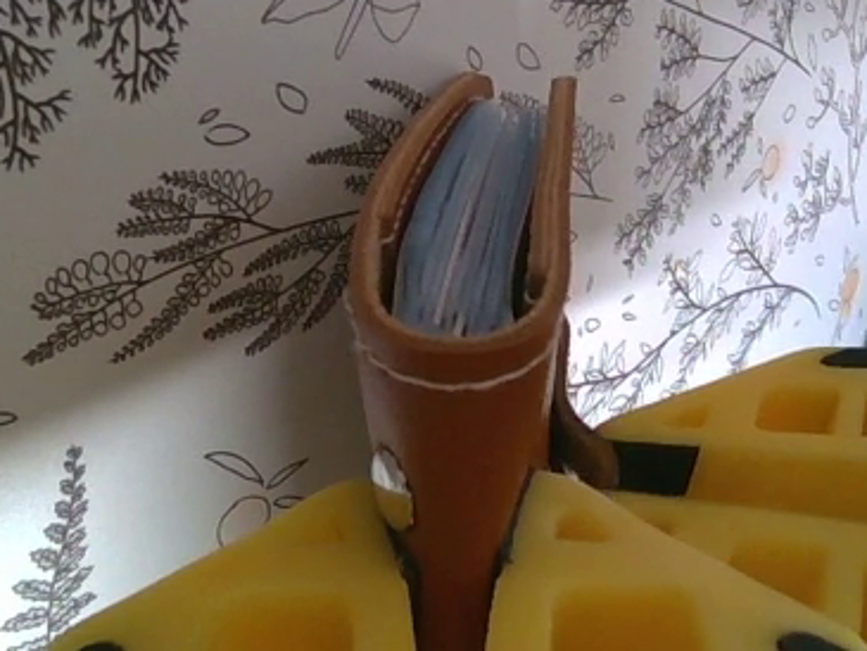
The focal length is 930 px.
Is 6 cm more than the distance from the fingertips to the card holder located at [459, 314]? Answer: Yes
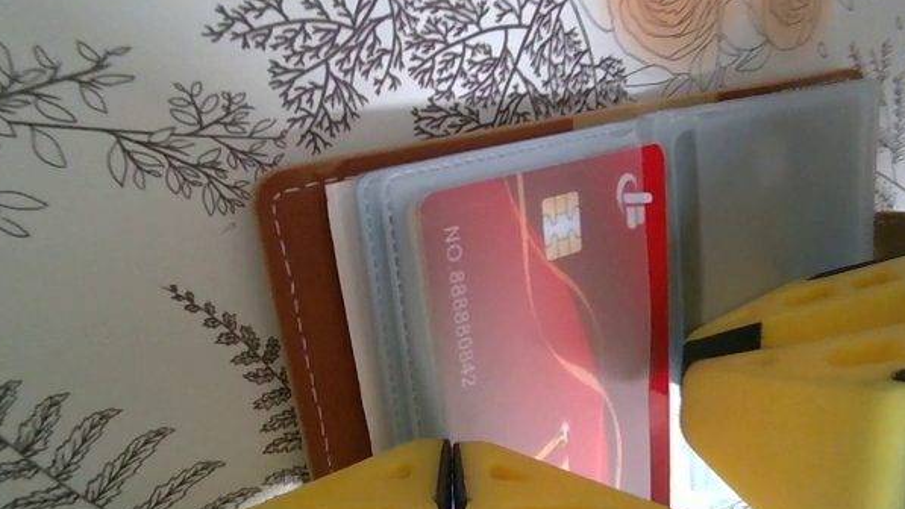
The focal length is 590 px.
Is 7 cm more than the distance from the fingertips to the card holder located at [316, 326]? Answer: Yes
